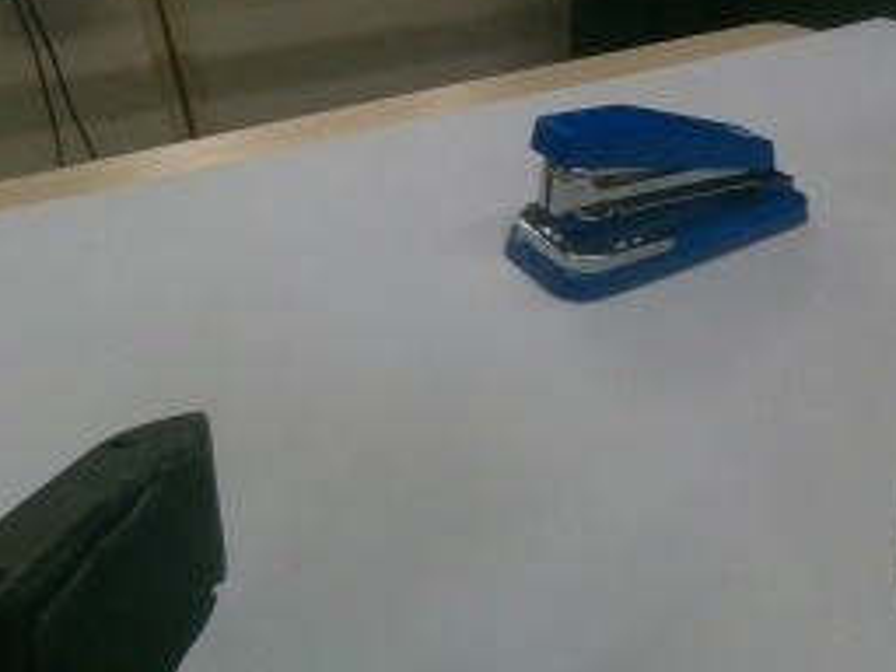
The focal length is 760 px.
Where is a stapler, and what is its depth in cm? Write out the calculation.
Position in the image: (666, 190)
Edges: (513, 229), (763, 138)
Size in pixels = sqrt((763 - 513)^2 + (229 - 138)^2) = 266 px
Actual size ≈ 11.2 cm
Depth = focal length * actual size / size in pixels = 760 * 11.2 / 266 = 32.0 cm
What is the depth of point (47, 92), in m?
1.23
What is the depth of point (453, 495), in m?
0.22
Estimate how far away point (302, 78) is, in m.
1.49
